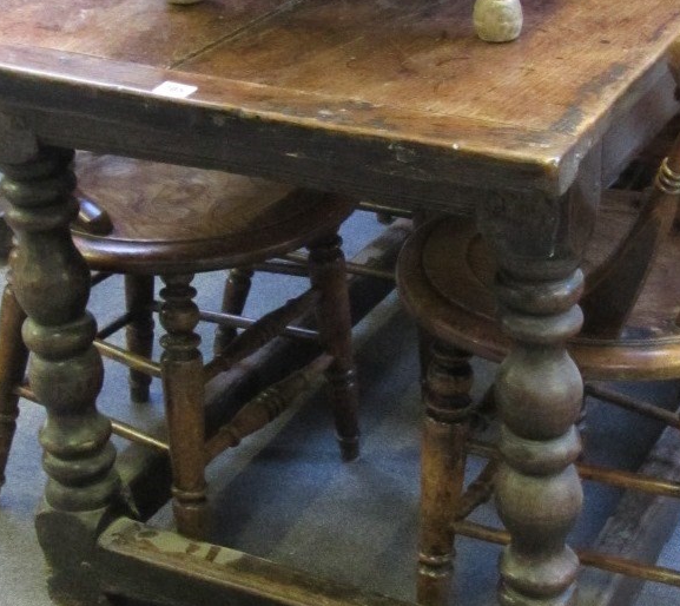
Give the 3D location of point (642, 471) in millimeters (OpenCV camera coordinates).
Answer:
(406, 225, 1931)

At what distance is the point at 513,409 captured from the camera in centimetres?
152

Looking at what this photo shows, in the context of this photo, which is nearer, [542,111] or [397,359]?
[542,111]

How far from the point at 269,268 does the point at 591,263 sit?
72cm

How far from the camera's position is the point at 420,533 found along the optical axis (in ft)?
6.25

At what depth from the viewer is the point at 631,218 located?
189 centimetres

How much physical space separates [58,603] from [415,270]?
717 mm

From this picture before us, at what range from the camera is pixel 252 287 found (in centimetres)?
285

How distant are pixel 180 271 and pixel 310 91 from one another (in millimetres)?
528

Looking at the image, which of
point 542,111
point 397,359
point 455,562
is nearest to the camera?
point 542,111

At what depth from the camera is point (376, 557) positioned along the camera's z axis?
2116 millimetres

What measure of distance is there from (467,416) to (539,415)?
30cm

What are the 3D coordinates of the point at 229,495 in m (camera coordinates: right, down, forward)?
(-0.17, 0.30, 2.27)

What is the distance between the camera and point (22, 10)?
1.67 m

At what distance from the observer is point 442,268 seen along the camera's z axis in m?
1.78

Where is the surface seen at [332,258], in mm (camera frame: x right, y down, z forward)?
(-10, -66, 2159)

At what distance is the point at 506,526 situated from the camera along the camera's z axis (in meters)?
1.61

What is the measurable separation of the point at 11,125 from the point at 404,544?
88 centimetres

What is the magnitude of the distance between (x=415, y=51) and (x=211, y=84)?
22 cm

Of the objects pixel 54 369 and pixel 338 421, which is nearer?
pixel 54 369

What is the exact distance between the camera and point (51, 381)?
73.0 inches

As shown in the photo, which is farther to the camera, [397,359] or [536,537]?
[397,359]

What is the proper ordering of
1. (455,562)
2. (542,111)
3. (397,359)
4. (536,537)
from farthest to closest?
(397,359), (455,562), (536,537), (542,111)
